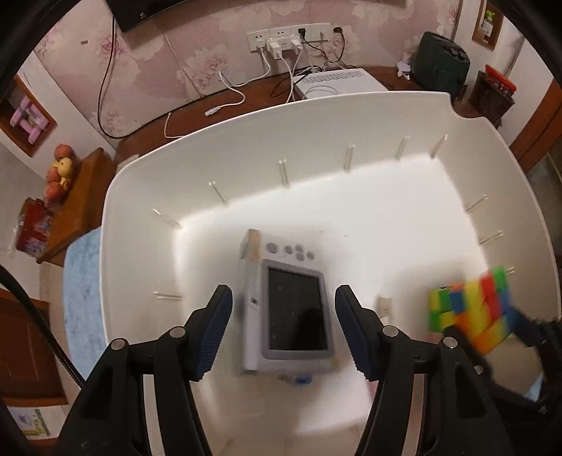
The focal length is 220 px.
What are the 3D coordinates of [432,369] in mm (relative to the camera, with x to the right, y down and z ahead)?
(56, 50, 53)

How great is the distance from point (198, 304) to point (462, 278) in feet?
0.780

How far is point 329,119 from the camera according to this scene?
0.429ft

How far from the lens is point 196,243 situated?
0.184m

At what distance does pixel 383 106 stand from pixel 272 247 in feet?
0.432

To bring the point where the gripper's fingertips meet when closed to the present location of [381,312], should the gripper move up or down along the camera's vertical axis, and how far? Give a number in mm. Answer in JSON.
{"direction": "down", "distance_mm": 23}

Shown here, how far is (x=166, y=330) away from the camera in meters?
0.135

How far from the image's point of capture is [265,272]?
0.130 metres

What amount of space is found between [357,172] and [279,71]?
0.805 m

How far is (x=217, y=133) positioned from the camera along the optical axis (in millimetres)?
121

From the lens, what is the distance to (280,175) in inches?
6.92

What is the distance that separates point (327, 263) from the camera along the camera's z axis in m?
0.165

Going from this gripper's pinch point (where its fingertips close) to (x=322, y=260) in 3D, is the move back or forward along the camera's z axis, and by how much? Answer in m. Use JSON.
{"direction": "forward", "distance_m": 0.036}

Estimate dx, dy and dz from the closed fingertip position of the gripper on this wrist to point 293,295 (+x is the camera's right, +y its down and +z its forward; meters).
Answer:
(0.007, 0.003, -0.002)

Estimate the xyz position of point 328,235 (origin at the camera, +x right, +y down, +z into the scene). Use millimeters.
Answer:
(38, 1, 173)

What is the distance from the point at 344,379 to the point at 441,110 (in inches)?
9.46

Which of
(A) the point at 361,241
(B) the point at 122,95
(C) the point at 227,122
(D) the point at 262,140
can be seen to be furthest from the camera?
(B) the point at 122,95

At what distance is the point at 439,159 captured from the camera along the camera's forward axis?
0.176 m

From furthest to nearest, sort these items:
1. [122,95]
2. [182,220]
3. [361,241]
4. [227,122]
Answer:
[122,95] → [182,220] → [361,241] → [227,122]

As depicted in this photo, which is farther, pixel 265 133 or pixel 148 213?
pixel 148 213

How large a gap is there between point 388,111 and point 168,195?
0.185 meters

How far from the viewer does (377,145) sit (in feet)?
0.536

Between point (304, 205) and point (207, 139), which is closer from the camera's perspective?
point (207, 139)

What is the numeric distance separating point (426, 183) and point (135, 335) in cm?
27.4

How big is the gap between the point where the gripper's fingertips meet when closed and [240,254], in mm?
57

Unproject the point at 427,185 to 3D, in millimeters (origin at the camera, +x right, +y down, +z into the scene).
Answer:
(146, -50, 176)

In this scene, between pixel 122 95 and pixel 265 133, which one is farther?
pixel 122 95
